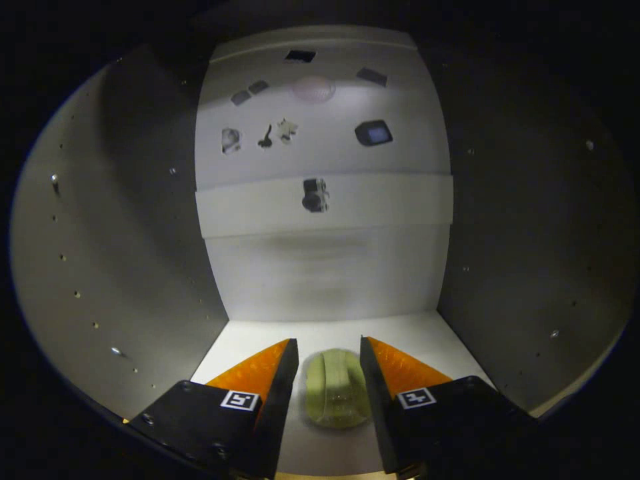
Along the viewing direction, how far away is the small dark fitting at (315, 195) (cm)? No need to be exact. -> 26
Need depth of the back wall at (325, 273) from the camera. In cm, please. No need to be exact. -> 28
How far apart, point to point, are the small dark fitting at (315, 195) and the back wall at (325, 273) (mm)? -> 115
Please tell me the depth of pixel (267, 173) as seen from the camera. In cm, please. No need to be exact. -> 25
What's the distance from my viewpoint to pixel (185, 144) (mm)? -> 221
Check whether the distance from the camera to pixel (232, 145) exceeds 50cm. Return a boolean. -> false
